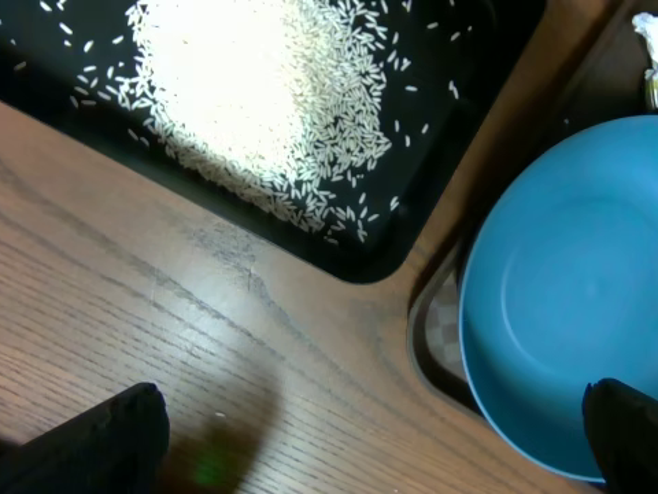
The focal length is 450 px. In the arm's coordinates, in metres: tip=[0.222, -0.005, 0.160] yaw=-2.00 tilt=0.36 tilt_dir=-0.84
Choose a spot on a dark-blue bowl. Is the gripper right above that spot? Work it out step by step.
Dark-blue bowl: pixel (635, 276)
Going straight down, the gripper lands at: (329, 275)
Error right in the picture ≈ 0.198 m
Error up in the picture ≈ -0.007 m
Picture right, in the arm's axes = (cos(yaw), sin(yaw)) = (cos(-2.00), sin(-2.00)) = (-0.416, -0.909)
Picture up, in the arm's axes = (-sin(yaw), cos(yaw)) = (0.909, -0.416)
Move = error right · picture right + error up · picture up = 0.198 · (-0.416, -0.909) + (-0.007) · (0.909, -0.416) = (-0.089, -0.177) m
Goal = tip + move = (0.222, -0.005) + (-0.089, -0.177) = (0.133, -0.182) m
Length of the move = √((-0.089)² + (-0.177)²) = 0.198 m
Lined up (within 0.02 m)? 0.198 ≥ 0.02, so no
